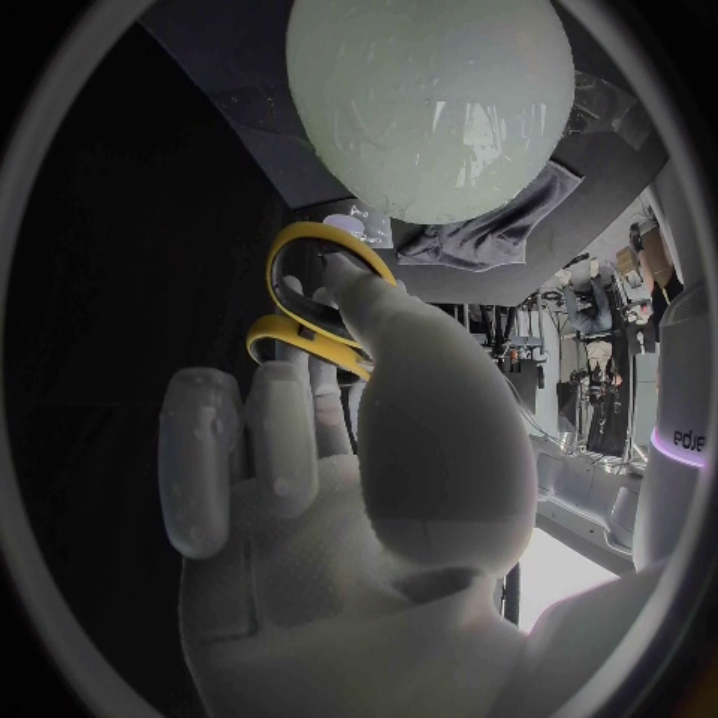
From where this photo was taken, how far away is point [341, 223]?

Roughly 33.4 centimeters from the viewpoint.

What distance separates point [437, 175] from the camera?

Point [437, 175] sits about 7.3 centimeters away.

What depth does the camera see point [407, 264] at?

Somewhere near 43.0 centimeters.

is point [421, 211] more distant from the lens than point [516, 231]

no

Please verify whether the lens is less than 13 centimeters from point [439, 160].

yes

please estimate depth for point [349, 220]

32.8 centimeters, roughly.

